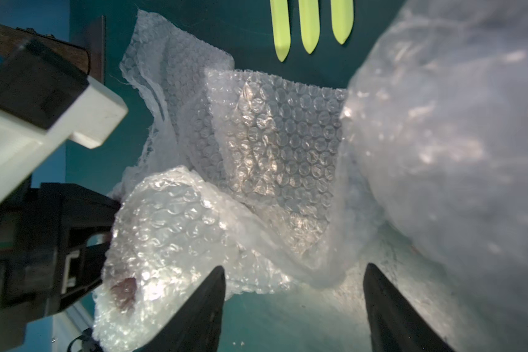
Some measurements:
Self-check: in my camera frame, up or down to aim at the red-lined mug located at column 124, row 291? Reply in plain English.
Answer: Down from the camera's view.
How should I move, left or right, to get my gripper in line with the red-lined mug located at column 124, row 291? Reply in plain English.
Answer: From what I can see, left.
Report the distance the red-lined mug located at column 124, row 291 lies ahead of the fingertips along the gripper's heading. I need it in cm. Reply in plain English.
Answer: 3.2 centimeters ahead.
